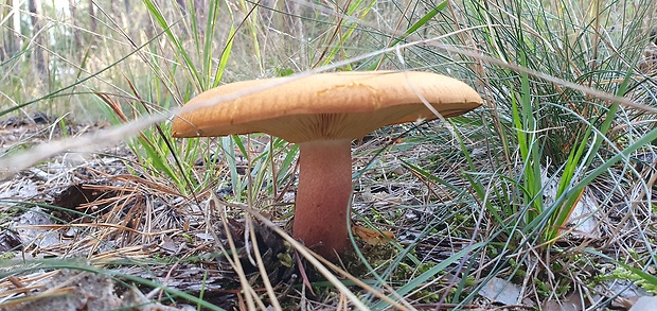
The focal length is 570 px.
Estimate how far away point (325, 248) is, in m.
0.22
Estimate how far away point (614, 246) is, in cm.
20.8
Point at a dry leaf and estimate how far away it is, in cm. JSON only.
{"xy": [373, 236], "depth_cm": 22.3}
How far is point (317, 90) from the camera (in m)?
0.16
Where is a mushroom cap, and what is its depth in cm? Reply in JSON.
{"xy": [323, 105], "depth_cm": 16.2}
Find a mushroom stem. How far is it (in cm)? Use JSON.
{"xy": [323, 195], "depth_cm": 21.8}
